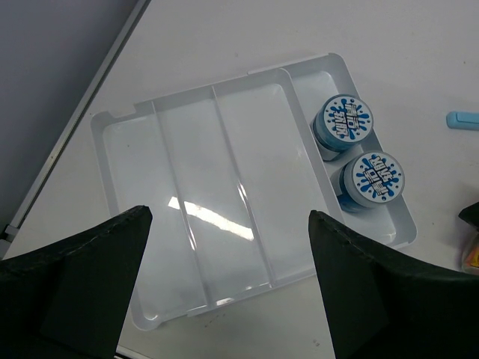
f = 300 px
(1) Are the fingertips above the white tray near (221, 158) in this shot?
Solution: No.
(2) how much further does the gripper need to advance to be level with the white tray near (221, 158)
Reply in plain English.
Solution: About 0.192 m along the axis.
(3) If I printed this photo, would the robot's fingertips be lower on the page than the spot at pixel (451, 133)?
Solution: Yes.
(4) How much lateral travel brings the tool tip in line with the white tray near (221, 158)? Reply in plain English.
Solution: Just about 0.019 m to the left.
